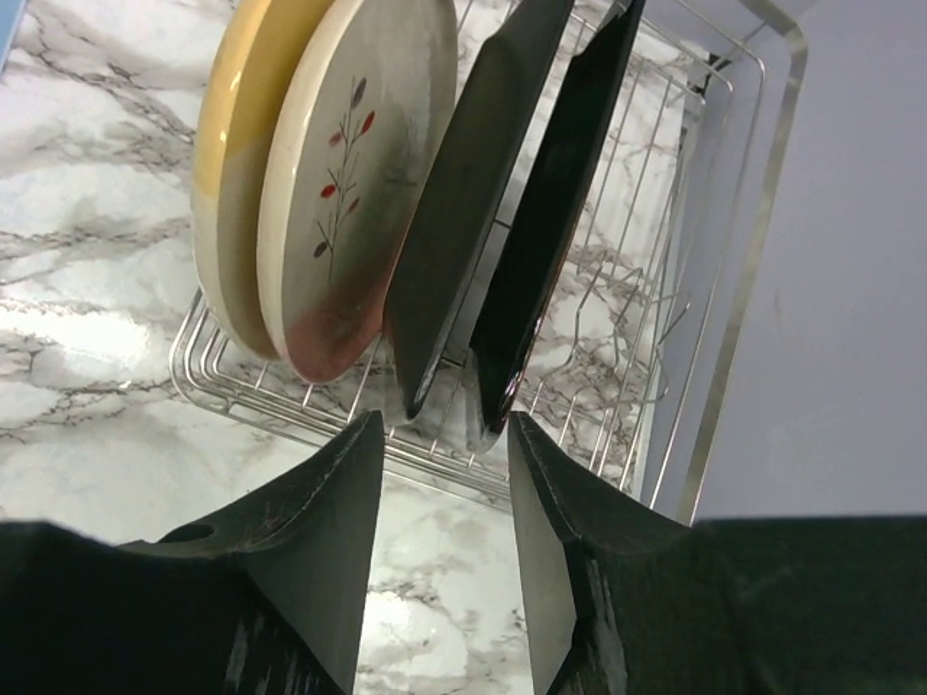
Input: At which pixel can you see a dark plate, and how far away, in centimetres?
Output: [471, 204], 19.3 cm
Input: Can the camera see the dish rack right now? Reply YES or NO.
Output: YES
